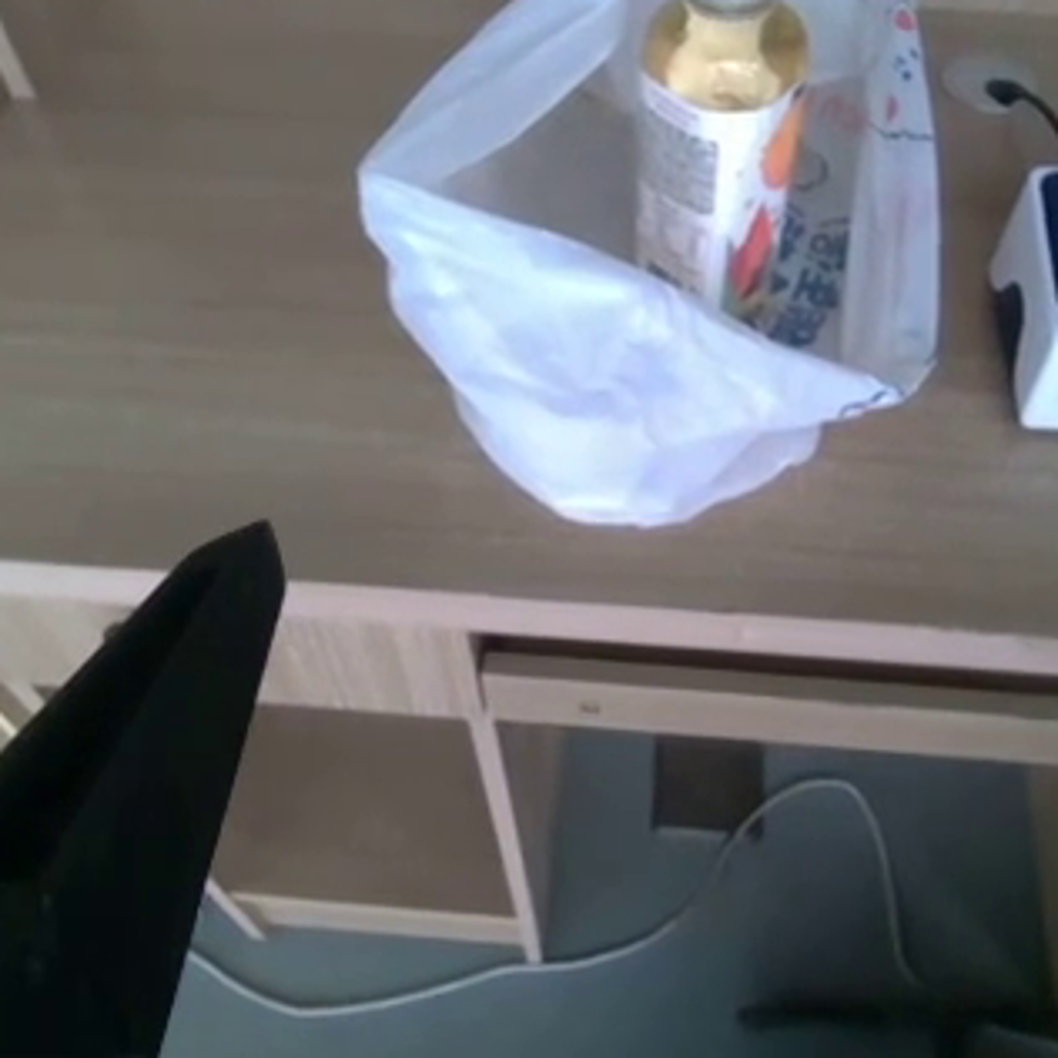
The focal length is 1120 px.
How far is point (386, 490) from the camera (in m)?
0.50
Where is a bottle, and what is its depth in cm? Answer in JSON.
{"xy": [724, 58], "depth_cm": 44.7}
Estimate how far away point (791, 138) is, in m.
0.49
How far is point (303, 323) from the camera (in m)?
0.56
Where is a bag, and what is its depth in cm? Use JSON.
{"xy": [644, 410], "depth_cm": 42.7}
